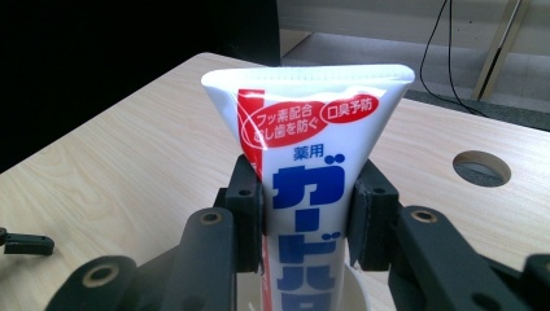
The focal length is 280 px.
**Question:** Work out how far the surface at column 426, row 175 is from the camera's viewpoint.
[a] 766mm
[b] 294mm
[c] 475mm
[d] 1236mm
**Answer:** b

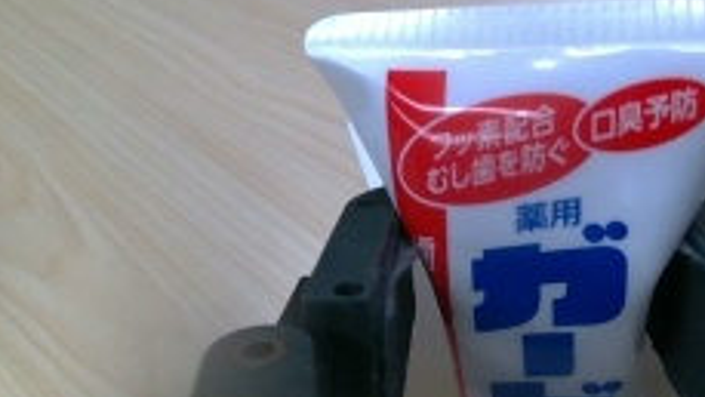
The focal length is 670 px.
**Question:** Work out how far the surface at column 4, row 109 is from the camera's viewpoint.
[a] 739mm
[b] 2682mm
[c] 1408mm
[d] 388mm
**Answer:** d

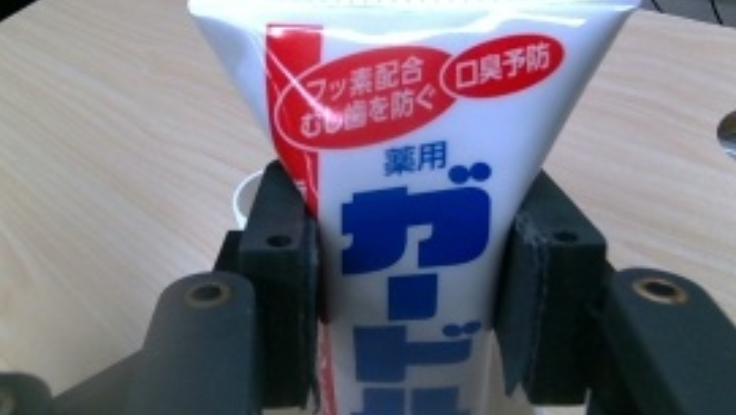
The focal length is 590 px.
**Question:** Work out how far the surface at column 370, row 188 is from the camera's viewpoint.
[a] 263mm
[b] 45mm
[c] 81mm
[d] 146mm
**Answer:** c

